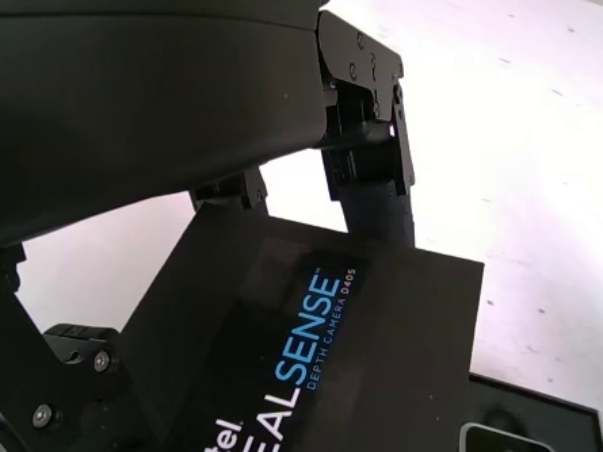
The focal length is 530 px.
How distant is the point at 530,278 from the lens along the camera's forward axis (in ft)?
1.09

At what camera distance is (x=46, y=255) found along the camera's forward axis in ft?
0.85

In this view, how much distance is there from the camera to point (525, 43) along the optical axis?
1.423ft

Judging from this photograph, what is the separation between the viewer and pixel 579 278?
1.117 ft

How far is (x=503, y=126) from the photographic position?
1.271ft

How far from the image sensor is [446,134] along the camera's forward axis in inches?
14.62

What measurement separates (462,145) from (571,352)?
0.491 ft

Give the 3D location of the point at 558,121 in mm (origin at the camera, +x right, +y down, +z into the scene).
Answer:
(189, -77, 401)

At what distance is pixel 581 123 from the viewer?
404mm

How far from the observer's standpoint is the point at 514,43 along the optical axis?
430 millimetres

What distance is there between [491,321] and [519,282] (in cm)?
3.6

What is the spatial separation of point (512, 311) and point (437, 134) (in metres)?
0.13

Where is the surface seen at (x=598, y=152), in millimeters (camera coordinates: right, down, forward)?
(215, -53, 395)

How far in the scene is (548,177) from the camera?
37.4 cm

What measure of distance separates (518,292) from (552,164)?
0.363 feet

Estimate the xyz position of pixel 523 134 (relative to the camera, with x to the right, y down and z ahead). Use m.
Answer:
(0.158, -0.065, 0.388)
